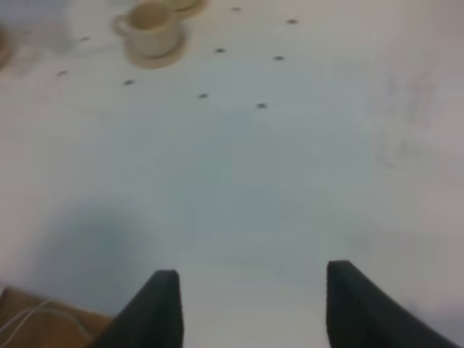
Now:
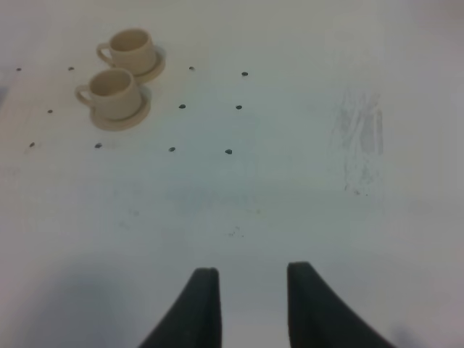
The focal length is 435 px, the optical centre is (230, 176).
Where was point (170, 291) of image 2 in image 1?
[184, 242]
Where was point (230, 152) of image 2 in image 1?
[264, 106]
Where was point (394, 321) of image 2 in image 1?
[409, 307]
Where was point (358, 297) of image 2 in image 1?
[376, 277]
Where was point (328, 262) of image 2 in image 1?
[349, 236]
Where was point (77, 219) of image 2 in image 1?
[100, 155]
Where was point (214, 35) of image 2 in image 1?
out of view
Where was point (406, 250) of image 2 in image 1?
[435, 236]
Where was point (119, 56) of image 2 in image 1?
out of view
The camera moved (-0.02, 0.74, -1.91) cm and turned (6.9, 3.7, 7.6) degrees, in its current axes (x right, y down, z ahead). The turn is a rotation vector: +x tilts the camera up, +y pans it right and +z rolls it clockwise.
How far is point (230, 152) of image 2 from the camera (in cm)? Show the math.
Match in image 1: (264, 106)
Lens distortion: small
Without the rotation = (264, 106) rotated by (-6.9, -3.7, -7.6) degrees = (230, 157)
Disparity in y = 157 - 152 = 5 px, too small to triangulate
Depth by eye ≈ 48.2 cm
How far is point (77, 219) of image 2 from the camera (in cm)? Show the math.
Match in image 1: (100, 155)
Lens distortion: small
Without the rotation = (100, 155) rotated by (-6.9, -3.7, -7.6) degrees = (70, 227)
Disparity in y = 227 - 219 = 8 px, too small to triangulate
Depth by eye ≈ 44.4 cm
